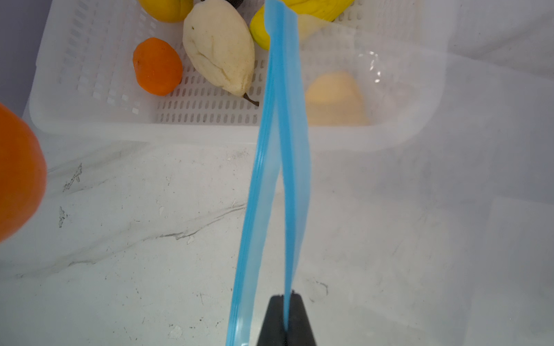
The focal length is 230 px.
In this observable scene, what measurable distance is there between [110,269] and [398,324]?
1.092 feet

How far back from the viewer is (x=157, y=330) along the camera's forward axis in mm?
265

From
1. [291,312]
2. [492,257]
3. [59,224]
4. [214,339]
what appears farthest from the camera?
[59,224]

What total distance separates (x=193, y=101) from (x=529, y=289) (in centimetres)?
36.8

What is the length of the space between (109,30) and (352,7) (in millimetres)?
281

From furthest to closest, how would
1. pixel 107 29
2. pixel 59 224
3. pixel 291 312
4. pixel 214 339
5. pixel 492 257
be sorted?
pixel 59 224 → pixel 107 29 → pixel 214 339 → pixel 492 257 → pixel 291 312

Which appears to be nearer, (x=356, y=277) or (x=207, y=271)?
(x=356, y=277)

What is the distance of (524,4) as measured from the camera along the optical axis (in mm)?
205

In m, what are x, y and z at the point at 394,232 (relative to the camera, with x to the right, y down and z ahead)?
(0.106, 0.050, 0.208)

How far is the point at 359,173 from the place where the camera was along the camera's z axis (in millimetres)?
226

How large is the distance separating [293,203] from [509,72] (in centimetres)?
25.0

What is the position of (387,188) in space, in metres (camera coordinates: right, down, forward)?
(0.104, 0.014, 0.215)

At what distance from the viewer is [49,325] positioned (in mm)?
317

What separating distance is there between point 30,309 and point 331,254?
42.6 cm

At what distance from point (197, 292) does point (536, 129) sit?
349 millimetres

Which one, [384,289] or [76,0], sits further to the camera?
[76,0]

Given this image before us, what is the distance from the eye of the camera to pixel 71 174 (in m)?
0.354

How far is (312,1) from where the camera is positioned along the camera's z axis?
0.714ft

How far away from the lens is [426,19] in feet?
0.415

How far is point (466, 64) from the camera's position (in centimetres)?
21.2

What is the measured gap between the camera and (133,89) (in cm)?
30.5

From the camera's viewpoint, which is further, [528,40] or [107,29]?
[107,29]

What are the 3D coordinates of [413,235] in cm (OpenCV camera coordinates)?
(12.1, 5.2, 20.2)
